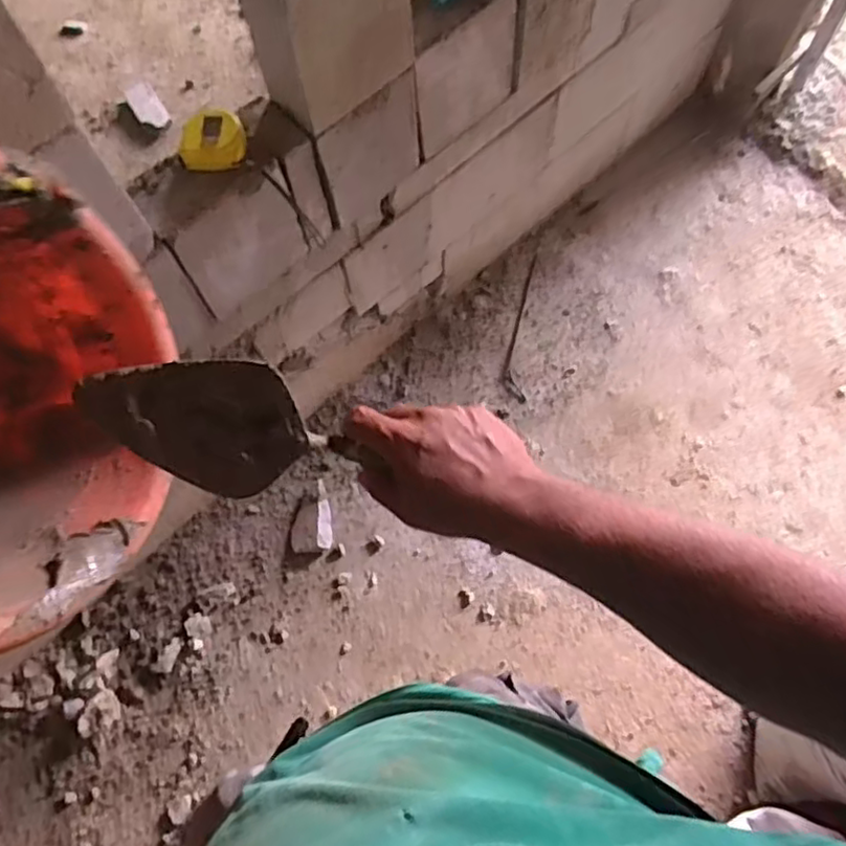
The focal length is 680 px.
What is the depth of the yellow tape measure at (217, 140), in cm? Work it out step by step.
Endpoints: (179, 141), (247, 141)
Real size ~ 8.4 cm
Size in pixels = 247 - 179 = 68 px
Distance = focal length * real size / size in pixels = 680 * 8.4 / 68 = 84.0 cm
